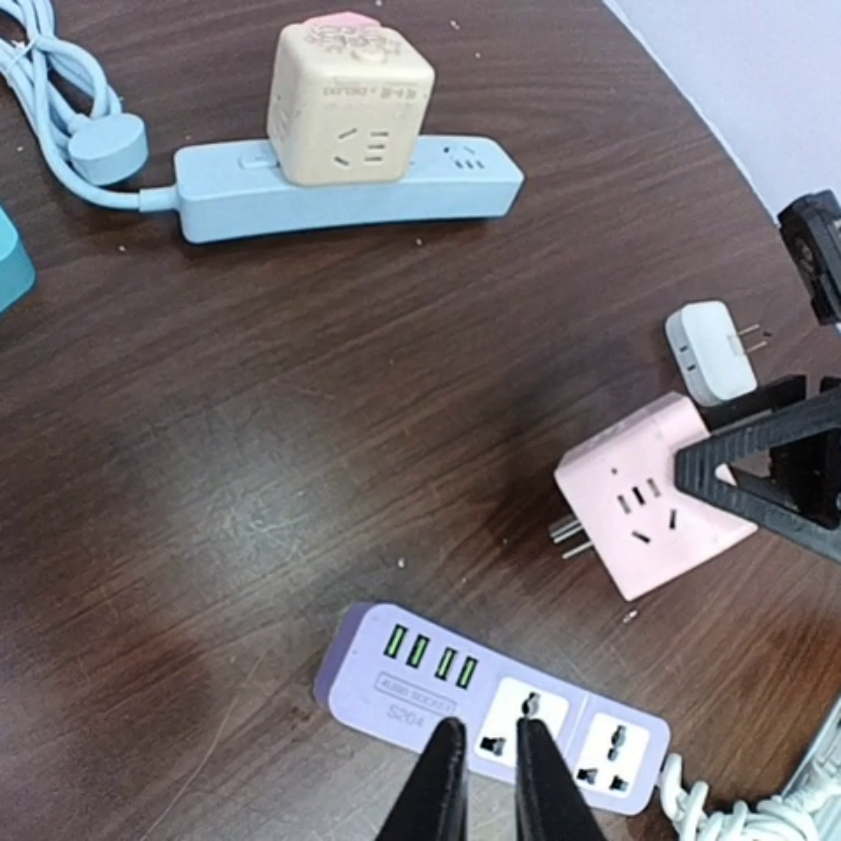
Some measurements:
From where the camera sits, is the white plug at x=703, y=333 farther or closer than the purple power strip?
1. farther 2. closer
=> 1
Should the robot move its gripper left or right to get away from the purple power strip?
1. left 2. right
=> 2
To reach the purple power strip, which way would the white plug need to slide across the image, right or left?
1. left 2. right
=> 1
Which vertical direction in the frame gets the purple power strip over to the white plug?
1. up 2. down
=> 1
